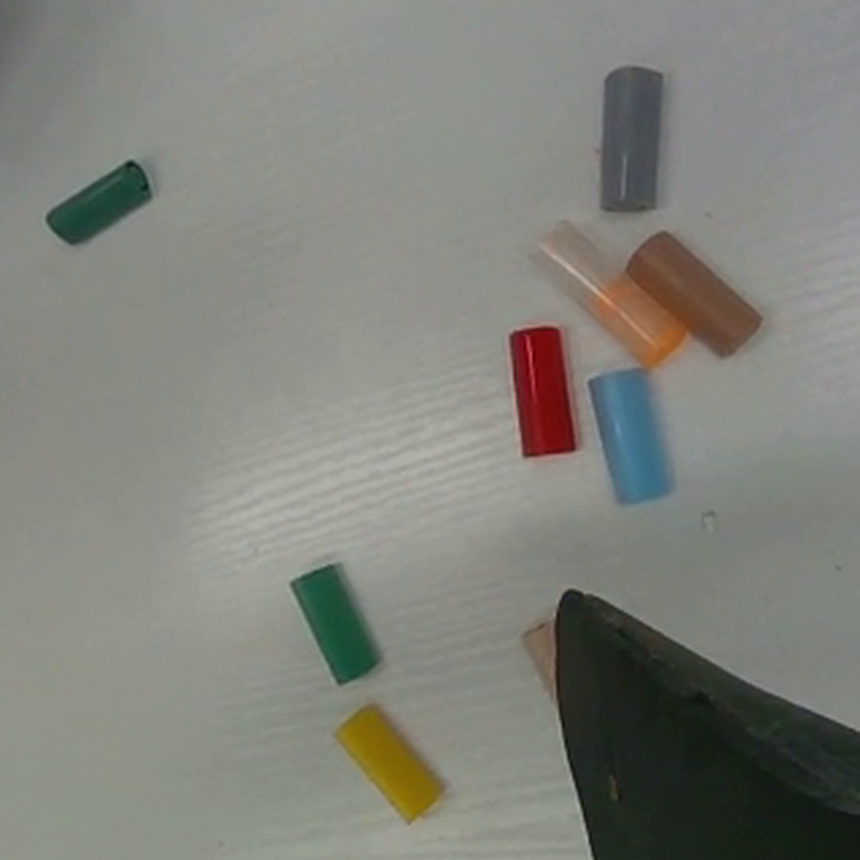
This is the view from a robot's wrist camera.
For the fingers to line up with the blue cap seen at (627, 415), the hand should shift 3.3 inches right.
The brown cap seen at (681, 280) lies ahead of the gripper tips, along the gripper axis, by 4.0 inches.
To grasp the brown cap seen at (681, 280), the jaws have to slide right.
The gripper's remaining advance to be level with the blue cap seen at (627, 415) is 3.4 inches.
